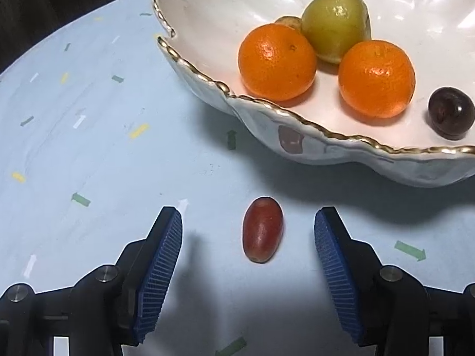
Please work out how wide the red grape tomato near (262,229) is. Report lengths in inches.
0.7 inches
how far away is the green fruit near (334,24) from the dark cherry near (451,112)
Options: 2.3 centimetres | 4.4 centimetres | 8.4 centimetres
8.4 centimetres
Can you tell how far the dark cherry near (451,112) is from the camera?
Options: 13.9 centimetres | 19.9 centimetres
13.9 centimetres
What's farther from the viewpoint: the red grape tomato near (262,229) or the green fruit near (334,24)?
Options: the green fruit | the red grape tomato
the green fruit
